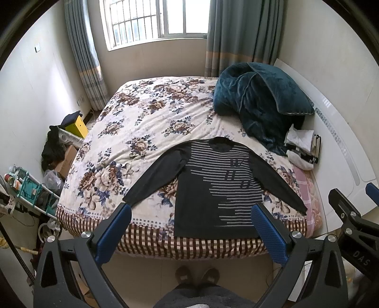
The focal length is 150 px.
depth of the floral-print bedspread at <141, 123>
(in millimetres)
Measured from the camera, the floral-print bedspread at <141, 123> is 961 mm away.

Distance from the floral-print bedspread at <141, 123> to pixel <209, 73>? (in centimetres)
From pixel <209, 73> to the floral-print bedspread at <141, 123> it is 109.6 cm.

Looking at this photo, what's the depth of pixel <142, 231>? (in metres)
The distance between the lens and pixel <142, 231> is 0.546 m.

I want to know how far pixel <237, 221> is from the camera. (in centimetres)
Relative to the camera, pixel <237, 221> sits at a depth of 59.2 cm.

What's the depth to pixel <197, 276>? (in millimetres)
In this image, the depth of pixel <197, 276> is roughly 798 mm.

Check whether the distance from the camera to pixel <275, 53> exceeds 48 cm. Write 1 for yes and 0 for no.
1

